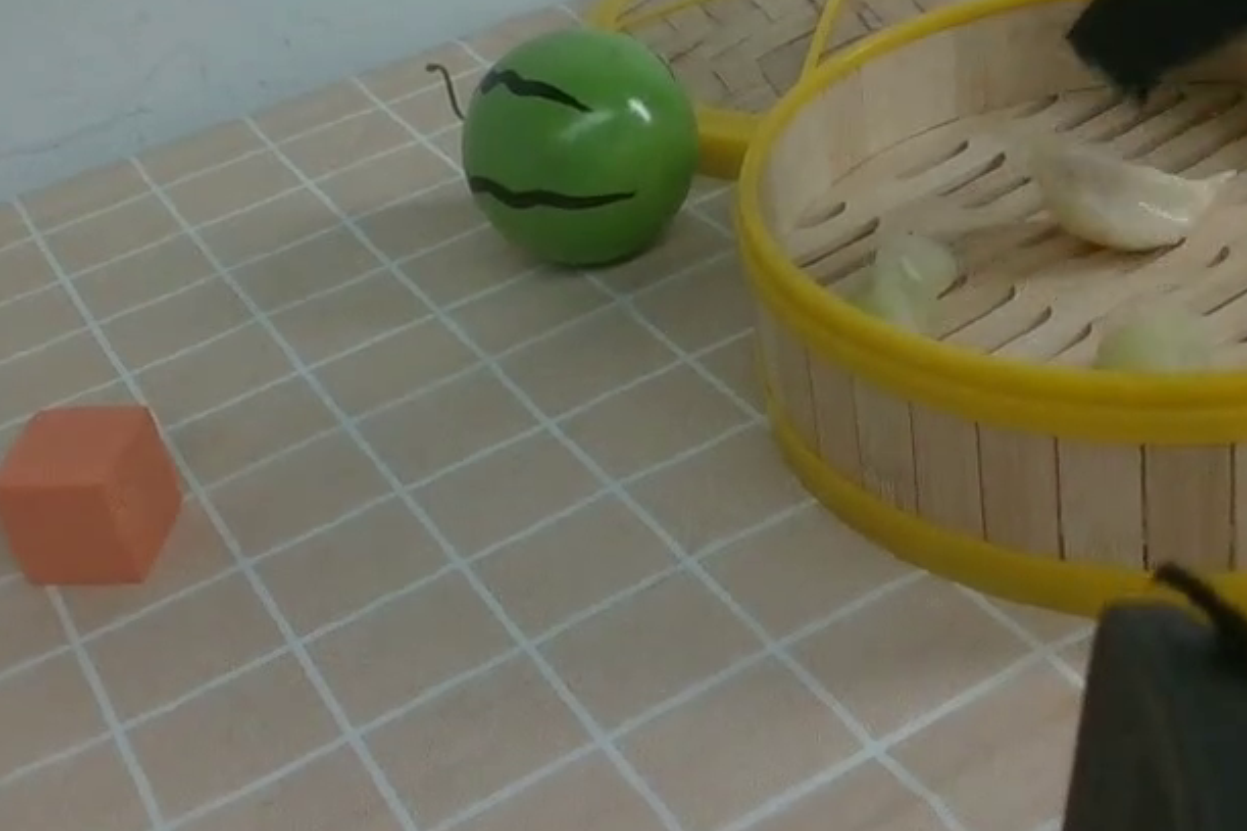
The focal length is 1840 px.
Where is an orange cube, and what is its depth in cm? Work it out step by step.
Location: (88, 489)
Edge pixels: (85, 407), (85, 584)
Span in pixels = 584 - 407 = 177 px
Physical span: about 4.9 cm
Distance from the camera = focal length * physical span / span in pixels = 1840 * 4.9 / 177 = 50.9 cm
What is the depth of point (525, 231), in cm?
58.6
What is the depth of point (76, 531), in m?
0.497
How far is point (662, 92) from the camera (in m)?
0.575
